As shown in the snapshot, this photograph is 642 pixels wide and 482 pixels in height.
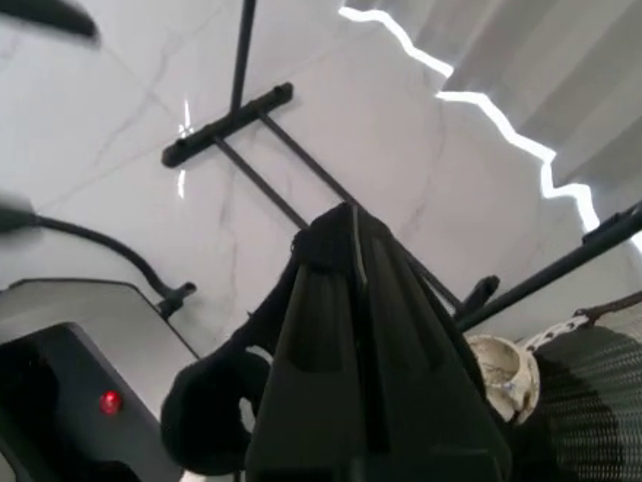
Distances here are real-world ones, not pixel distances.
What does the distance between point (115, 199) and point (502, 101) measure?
1.128 meters

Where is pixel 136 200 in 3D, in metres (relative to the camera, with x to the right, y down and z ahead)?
(-0.399, -0.087, 1.000)

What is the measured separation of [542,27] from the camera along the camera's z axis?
48.46 inches

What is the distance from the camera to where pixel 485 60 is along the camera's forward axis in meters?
1.374

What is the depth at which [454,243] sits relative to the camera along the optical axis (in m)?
1.202

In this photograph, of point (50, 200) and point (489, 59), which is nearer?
point (50, 200)

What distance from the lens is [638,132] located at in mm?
1194

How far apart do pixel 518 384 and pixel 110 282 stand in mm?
540

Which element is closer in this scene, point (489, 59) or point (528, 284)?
point (528, 284)

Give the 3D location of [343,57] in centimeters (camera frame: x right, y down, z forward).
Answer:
(6.5, -54.5, 139.8)

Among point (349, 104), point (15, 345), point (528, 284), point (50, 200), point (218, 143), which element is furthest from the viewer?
point (349, 104)

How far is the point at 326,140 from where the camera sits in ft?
4.067

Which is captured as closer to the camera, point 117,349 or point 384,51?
point 117,349

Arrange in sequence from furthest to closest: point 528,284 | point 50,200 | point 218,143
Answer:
point 218,143 → point 50,200 → point 528,284

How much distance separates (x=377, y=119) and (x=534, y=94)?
0.457 meters

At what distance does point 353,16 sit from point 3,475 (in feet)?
4.909

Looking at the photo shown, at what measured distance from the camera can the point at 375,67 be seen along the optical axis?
141.4cm

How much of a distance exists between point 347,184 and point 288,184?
157mm

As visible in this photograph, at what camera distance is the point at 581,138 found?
1.313 m

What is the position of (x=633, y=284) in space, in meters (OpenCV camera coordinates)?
(0.851, 0.117, 1.297)

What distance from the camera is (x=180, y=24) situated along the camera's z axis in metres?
1.278

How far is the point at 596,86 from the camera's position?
1.217 m
